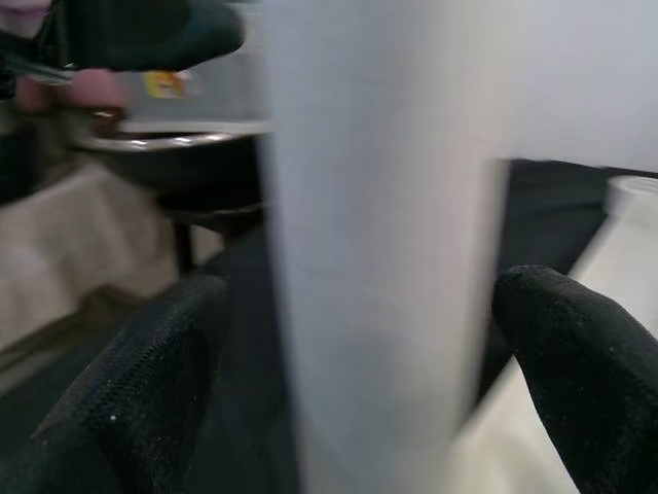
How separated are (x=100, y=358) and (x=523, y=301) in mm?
79

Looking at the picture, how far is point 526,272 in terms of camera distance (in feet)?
0.308

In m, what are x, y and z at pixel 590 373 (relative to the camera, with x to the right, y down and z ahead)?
(0.042, 0.021, 0.066)

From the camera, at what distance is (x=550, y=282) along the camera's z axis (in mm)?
87

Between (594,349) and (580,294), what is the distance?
0.015 meters

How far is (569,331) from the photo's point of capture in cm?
7.4

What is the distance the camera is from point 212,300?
0.085 metres

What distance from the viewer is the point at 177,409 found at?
71mm

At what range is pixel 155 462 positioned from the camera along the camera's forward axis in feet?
0.212

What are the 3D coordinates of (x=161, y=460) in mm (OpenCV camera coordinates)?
(-27, 34, 66)

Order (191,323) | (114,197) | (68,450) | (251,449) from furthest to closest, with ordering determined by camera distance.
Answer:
1. (114,197)
2. (251,449)
3. (191,323)
4. (68,450)

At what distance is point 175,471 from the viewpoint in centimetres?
6.8

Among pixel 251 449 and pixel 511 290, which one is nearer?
pixel 511 290

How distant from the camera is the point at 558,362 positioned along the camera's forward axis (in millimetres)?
74

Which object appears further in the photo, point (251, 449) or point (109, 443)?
point (251, 449)

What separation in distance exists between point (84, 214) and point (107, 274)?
0.129 meters

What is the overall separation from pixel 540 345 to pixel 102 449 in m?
0.076

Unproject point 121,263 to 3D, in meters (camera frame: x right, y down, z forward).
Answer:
(-0.434, 0.044, 0.868)

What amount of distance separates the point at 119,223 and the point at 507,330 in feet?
2.949

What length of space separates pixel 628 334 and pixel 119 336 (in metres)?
0.082

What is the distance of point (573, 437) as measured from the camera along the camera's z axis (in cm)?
6.9

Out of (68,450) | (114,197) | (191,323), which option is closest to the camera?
(68,450)

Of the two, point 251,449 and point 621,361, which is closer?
point 621,361
